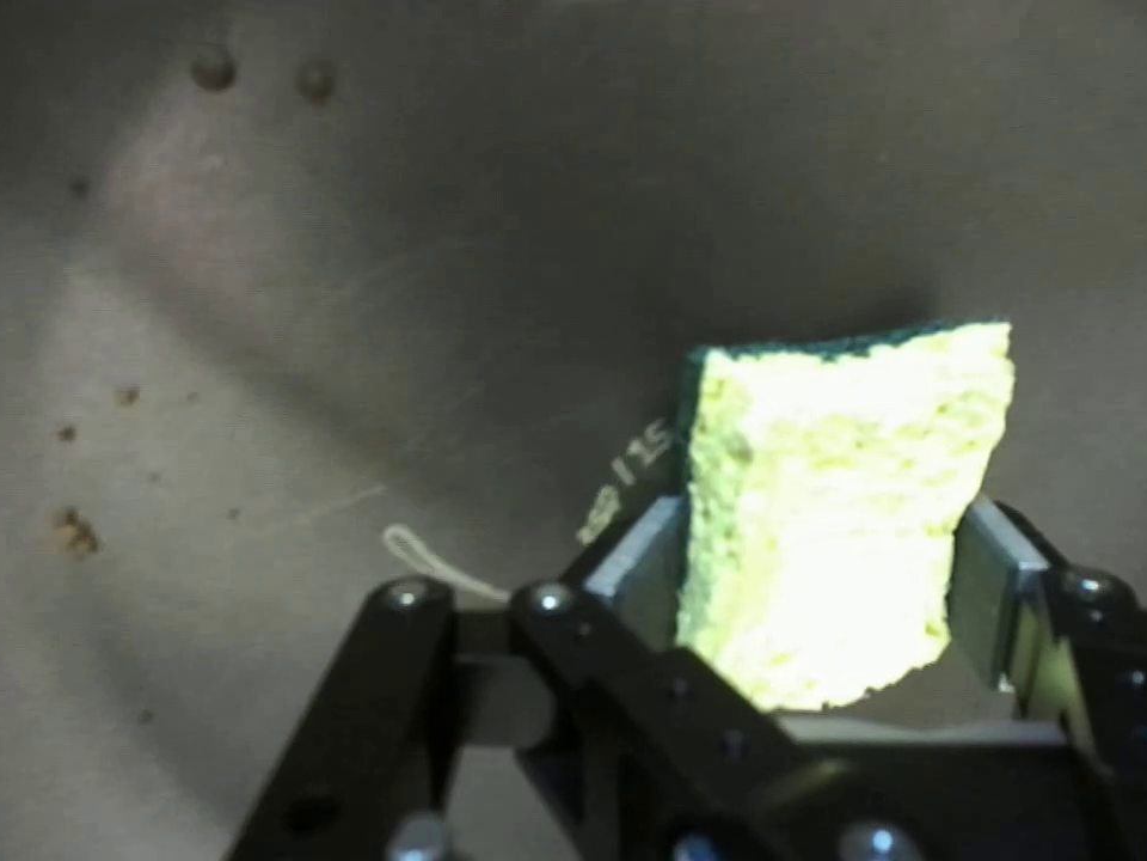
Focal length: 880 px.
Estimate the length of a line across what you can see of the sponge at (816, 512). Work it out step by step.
Physical span: about 4.7 cm
Opposite edges: (688, 504), (960, 521)
Span in pixels = sqrt((960 - 688)^2 + (521 - 504)^2) = 273 px
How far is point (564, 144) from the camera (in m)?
0.130
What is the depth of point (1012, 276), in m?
0.151
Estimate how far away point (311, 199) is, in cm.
12.8
